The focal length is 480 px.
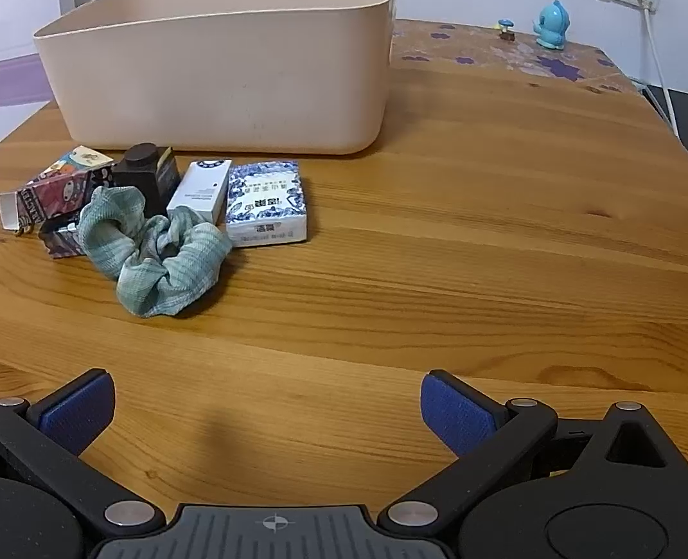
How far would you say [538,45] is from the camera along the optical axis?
60.7 cm

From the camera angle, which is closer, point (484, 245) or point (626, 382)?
point (626, 382)

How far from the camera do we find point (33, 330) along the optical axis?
23.9 cm

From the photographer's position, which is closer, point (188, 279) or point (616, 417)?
point (616, 417)

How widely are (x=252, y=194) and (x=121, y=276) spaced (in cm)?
9.8

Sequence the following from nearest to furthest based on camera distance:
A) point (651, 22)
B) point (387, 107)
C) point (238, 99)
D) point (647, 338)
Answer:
point (647, 338) < point (238, 99) < point (387, 107) < point (651, 22)

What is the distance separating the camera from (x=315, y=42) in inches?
11.08

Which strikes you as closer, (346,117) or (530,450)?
(530,450)

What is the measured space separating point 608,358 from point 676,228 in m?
0.166

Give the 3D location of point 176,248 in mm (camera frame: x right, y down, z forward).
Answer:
(-98, -18, 268)

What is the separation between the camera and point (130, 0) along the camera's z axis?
42.4cm

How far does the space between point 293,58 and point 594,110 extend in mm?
352

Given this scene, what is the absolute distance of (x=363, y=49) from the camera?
0.292 meters

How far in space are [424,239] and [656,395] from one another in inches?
6.65

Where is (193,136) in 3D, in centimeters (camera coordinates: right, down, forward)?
(-11.5, -11.2, 34.8)

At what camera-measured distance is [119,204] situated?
0.808ft

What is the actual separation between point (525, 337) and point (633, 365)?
0.220ft

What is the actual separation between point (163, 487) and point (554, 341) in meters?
0.206

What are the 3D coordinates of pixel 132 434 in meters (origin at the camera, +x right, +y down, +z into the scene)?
(-0.096, 0.073, 0.198)

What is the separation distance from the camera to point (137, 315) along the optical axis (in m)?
0.246

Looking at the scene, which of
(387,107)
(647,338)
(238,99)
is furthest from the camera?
(387,107)

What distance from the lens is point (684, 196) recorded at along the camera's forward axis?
343 mm

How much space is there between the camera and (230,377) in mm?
224
